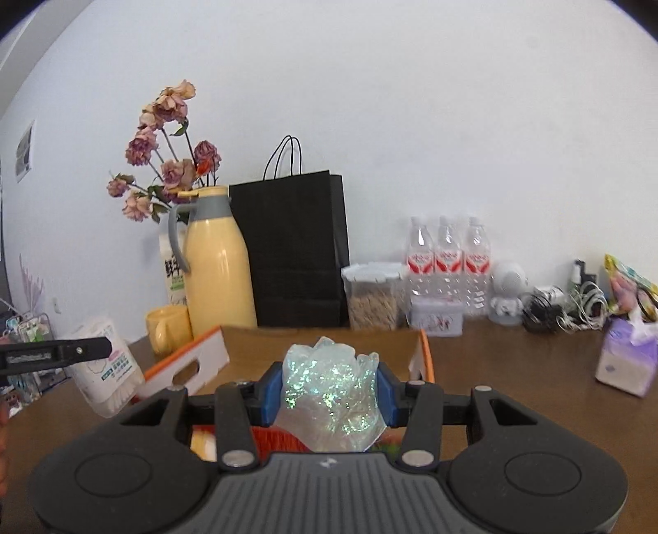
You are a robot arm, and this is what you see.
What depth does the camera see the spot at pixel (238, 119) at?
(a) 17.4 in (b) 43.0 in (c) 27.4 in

(c)

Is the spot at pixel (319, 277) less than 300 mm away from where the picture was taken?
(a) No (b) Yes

(a)

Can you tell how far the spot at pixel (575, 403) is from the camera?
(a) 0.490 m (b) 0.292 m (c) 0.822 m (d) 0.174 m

(b)

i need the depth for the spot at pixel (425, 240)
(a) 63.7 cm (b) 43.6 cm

(a)

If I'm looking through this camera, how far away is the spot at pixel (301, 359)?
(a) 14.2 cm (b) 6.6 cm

(a)

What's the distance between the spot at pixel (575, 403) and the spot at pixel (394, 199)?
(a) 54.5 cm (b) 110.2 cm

(a)

